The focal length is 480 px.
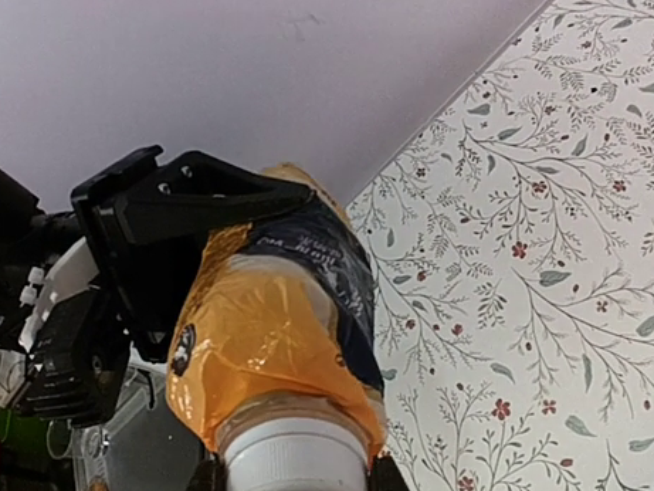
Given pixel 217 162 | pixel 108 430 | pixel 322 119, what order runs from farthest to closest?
pixel 108 430 → pixel 322 119 → pixel 217 162

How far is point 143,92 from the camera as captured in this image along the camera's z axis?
51.0cm

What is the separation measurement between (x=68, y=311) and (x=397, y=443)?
0.389 meters

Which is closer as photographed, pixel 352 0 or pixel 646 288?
pixel 646 288

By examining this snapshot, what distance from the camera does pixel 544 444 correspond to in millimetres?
376

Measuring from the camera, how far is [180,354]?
0.369ft

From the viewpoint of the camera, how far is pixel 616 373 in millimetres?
364

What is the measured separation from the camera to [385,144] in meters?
0.690

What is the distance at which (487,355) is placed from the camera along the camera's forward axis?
0.450 meters

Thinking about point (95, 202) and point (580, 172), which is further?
point (580, 172)

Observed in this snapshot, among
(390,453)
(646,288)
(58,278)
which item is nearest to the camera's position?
(58,278)

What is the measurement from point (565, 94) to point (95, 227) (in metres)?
0.531

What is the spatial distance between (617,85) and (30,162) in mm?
698

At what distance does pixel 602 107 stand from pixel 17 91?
661mm

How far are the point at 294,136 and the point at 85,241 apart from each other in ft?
1.472

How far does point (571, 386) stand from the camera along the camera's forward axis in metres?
0.385

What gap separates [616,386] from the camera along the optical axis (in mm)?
358

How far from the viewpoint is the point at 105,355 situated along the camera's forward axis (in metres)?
0.165

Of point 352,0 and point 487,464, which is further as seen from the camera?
point 352,0

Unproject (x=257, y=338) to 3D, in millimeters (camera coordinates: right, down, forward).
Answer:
(-15, 20, 103)

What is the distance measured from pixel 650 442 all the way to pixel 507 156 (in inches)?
13.64

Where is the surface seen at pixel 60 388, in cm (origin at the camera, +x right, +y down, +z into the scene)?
(-8.9, 4.9, 14.0)

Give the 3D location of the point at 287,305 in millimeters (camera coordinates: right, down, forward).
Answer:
(-9, 14, 109)
